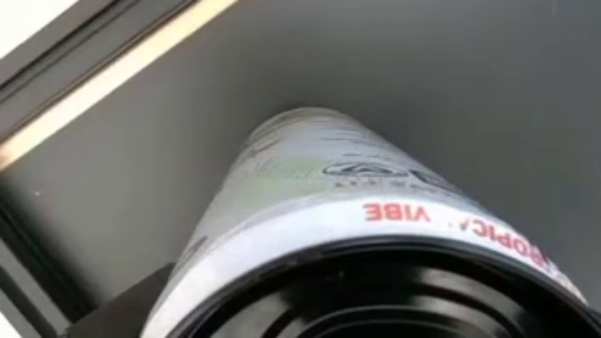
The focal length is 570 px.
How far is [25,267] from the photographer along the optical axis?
204 millimetres

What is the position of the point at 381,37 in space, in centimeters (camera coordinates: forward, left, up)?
(20.6, -2.8, 4.7)

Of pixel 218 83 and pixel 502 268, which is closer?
pixel 502 268

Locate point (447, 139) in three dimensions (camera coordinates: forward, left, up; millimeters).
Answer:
(213, -54, 11)

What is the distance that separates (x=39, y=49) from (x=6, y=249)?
0.07 metres

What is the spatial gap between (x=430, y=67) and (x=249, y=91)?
6.6cm

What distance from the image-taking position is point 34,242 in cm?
21.7

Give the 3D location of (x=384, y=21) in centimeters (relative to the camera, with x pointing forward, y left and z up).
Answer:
(20.4, -3.0, 5.2)

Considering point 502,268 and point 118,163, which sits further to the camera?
point 118,163

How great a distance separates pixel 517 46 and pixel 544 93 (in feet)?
0.07

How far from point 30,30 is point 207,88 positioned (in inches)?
2.41

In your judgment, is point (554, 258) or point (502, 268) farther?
point (554, 258)

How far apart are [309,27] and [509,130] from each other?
0.08 m

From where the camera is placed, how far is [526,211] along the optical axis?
0.720ft

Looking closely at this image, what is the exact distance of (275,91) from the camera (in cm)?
20.9

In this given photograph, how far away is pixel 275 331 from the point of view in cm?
5.7

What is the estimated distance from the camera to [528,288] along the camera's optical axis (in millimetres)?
62

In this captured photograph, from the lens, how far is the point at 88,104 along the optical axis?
0.21 m

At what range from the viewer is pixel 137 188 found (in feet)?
0.71

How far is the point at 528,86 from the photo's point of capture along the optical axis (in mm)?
210

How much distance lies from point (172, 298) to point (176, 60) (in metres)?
0.16
